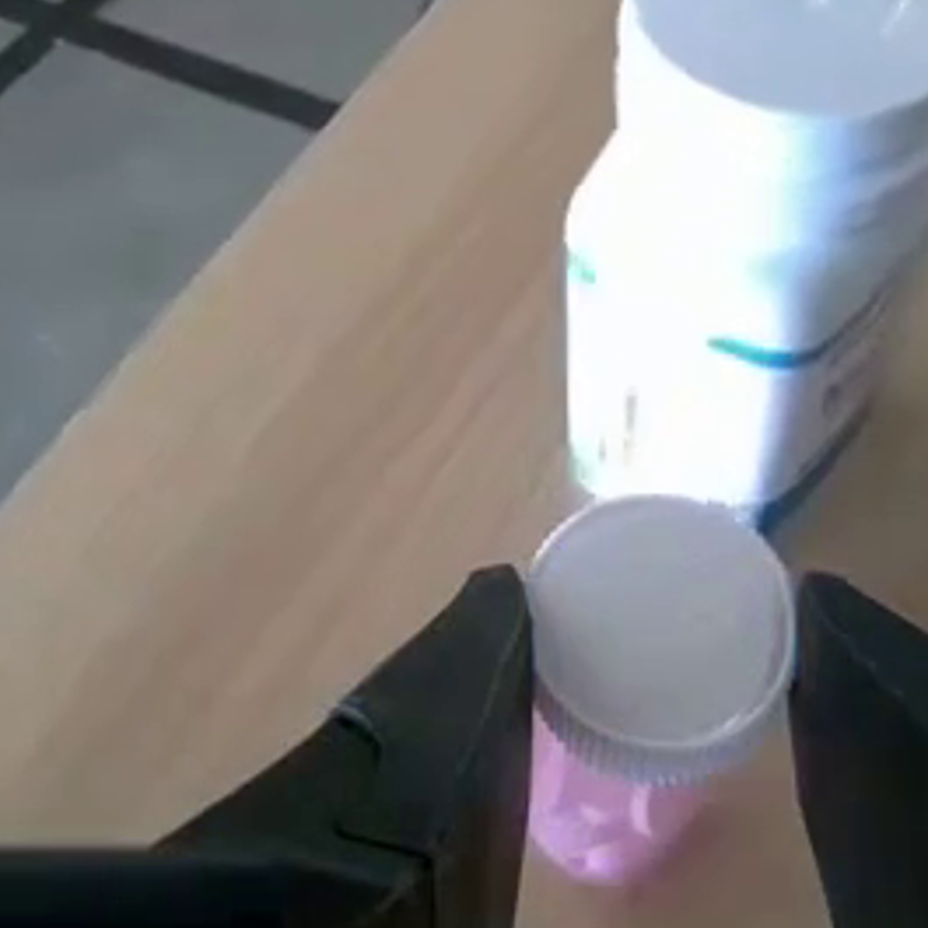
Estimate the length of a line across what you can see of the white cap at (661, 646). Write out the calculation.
True span ≈ 2.6 cm
Edges: (661, 499), (661, 782)
Span in the image = 782 - 499 = 283 px
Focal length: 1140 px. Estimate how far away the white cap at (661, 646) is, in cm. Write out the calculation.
Distance = focal length × true span / span in the image = 1140 × 2.6 / 283 = 10.5 cm
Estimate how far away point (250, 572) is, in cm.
17.4
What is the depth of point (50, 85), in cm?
170.1
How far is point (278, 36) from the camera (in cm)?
174.6
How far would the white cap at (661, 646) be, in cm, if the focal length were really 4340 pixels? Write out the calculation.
Distance = focal length × true span / span in the image = 4340 × 2.6 / 283 = 39.9 cm
